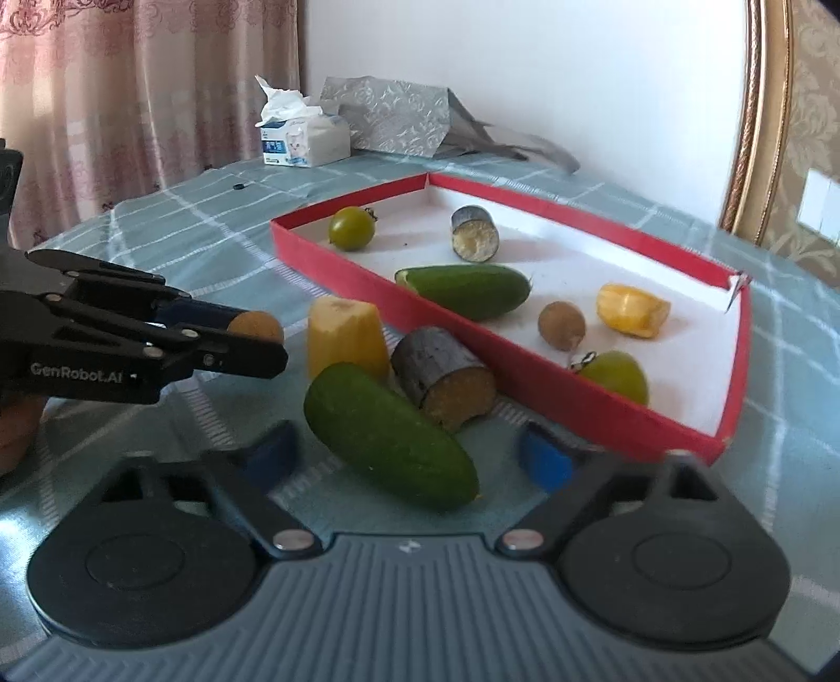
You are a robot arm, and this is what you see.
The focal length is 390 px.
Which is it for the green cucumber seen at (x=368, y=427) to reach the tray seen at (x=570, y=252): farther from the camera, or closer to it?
farther

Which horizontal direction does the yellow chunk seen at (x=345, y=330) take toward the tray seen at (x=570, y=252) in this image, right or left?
right

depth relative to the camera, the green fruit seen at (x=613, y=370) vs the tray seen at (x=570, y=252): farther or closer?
closer

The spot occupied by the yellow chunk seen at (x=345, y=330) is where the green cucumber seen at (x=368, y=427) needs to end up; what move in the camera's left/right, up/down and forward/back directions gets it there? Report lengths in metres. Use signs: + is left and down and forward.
(+0.011, -0.034, +0.020)

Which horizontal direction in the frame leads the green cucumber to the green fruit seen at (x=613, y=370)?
right

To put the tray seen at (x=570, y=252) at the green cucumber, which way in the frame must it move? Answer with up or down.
down

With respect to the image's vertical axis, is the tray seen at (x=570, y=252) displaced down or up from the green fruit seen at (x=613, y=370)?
up

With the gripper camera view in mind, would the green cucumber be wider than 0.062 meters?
no

